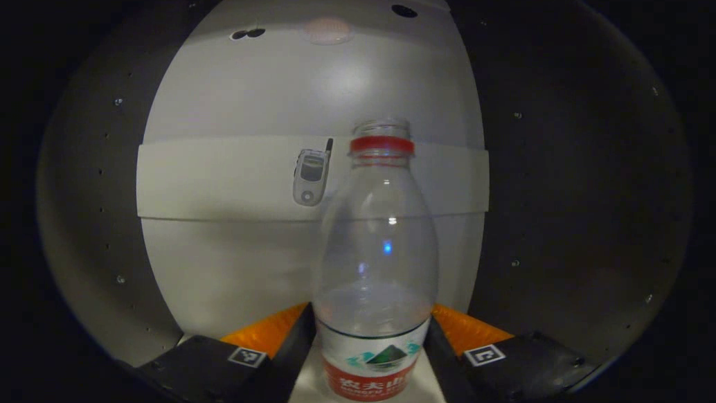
> What's the camera depth reading for the surface at column 331, row 60? Measure in cm.
16.6 cm
> What's the camera depth reading for the surface at column 242, row 95? Measure in cm.
15.0 cm
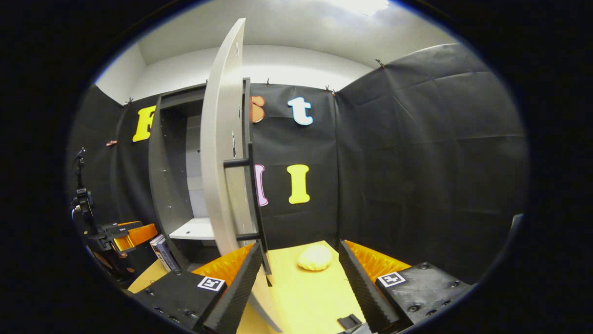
> What's the camera depth reading for the surface at column 255, row 60? Measure in cm.
108.0 cm
> What's the camera depth reading for the surface at column 197, row 175? Measure in cm.
68.8 cm
